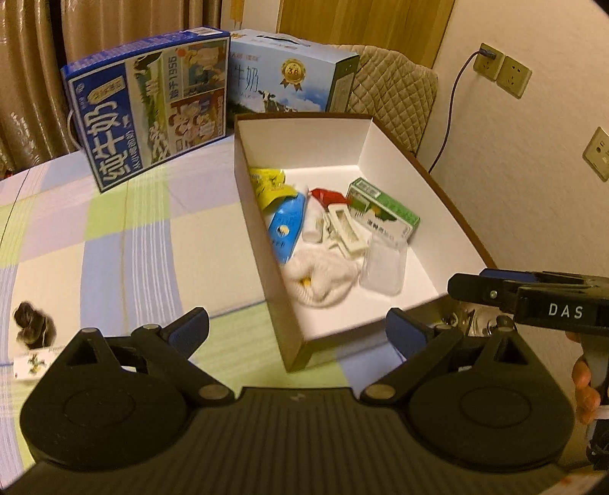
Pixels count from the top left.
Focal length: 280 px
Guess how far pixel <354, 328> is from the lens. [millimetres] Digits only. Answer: 213
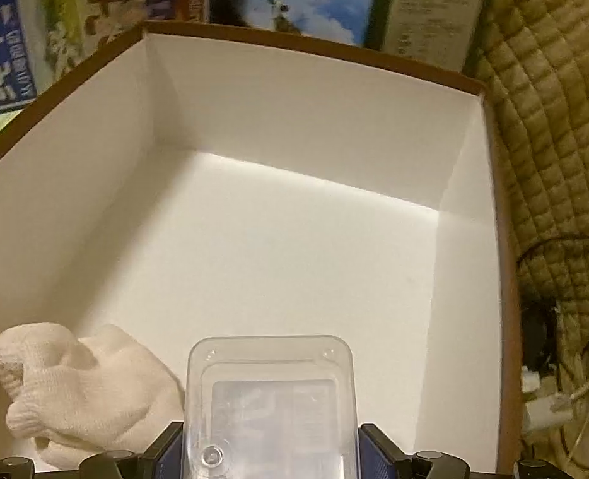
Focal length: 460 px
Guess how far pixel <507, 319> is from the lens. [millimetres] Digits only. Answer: 162
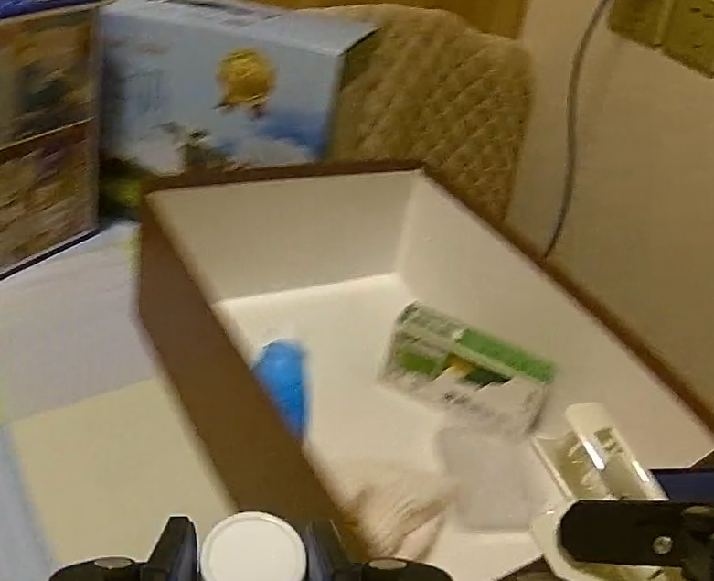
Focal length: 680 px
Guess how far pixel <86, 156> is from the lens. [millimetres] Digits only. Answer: 532
